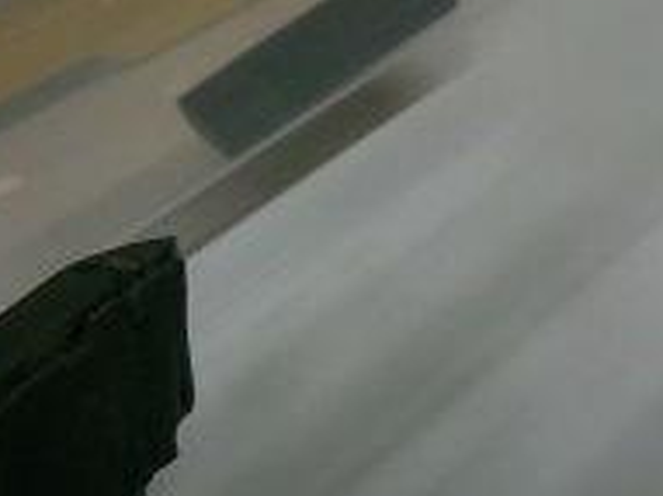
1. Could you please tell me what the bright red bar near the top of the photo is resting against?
The bar near the top isn't bright red; it's a dark grey-green.
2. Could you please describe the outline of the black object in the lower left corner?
It is a blocky shape with a slanted top and a jagged, uneven right edge.
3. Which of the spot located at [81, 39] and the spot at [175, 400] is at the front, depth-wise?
the spot at [175, 400]
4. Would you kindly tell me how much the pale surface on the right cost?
I can't tell from the photo.
